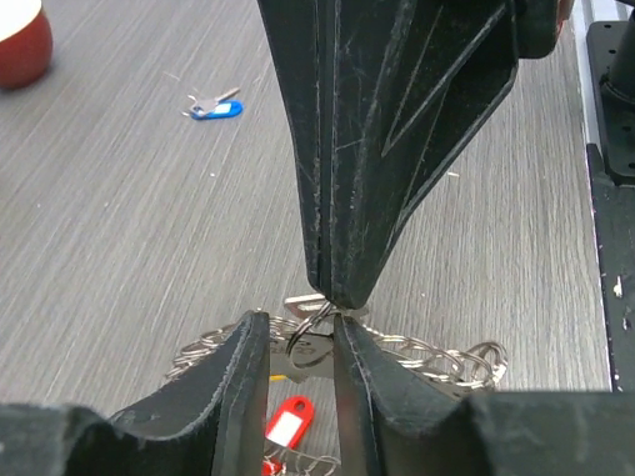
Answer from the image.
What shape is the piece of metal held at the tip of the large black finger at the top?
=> It is a curved, ring-like loop.
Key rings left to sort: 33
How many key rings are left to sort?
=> There are 33 key rings left to sort.
How far does the camera sit from the point at (x=286, y=422)? (Unit: cm)
=> 26.3 cm
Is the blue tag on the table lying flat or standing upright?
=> Lying flat
How far back from the lens is the point at (x=595, y=89)? (Unit: cm)
=> 40.6 cm
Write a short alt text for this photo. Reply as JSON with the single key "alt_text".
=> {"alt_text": "Black gripper fingers around a metal ring above a grey wood-grain surface, with red and blue tags nearby"}
